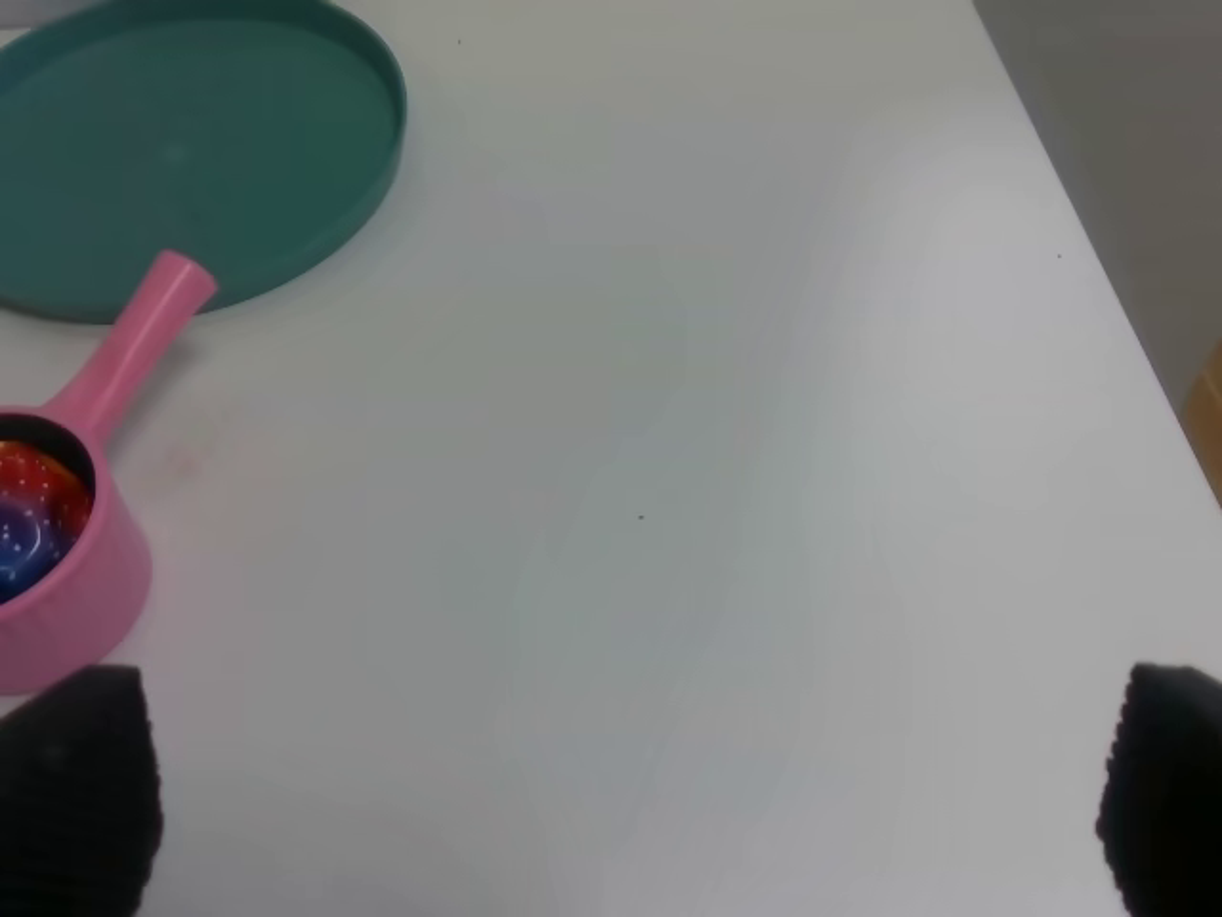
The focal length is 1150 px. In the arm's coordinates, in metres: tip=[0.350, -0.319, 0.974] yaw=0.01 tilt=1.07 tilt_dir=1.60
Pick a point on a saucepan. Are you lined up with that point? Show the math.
Saucepan: at (86, 574)
Going straight down, the gripper lands: below the image
Offset right in the image ≈ -0.173 m
Offset up in the image ≈ 0.149 m
Image right, in the arm's axes = (cos(yaw), sin(yaw)) = (cos(0.01), sin(0.01)) = (1.000, 0.010)
Image up, in the arm's axes = (-sin(yaw), cos(yaw)) = (-0.010, 1.000)
Move = offset right × image right + offset up × image up = -0.173 × (1.000, 0.010) + 0.149 × (-0.010, 1.000) = (-0.174, 0.147) m
Target = tip + move = (0.350, -0.319) + (-0.174, 0.147) = (0.176, -0.172) m
Length of the move = √((-0.174)² + 0.147²) = 0.228 m
Lined up (within 0.02 m)? 0.228 ≥ 0.02, so no
